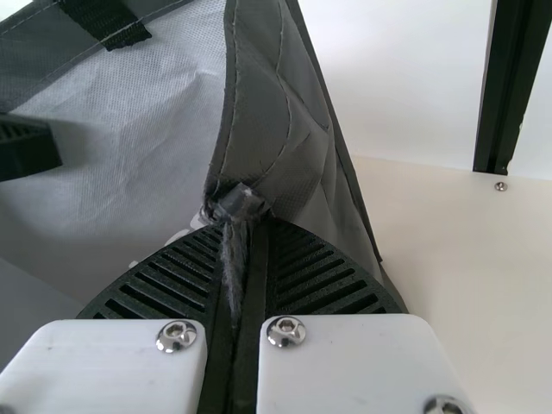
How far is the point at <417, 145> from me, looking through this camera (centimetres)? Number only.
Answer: 46.5
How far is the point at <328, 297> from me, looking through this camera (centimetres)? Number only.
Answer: 8.2
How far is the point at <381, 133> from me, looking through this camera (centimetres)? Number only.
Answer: 47.7
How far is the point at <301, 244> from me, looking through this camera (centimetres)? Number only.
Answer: 10.5
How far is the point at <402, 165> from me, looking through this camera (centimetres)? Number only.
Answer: 50.7
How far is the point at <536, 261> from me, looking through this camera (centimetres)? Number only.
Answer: 37.5
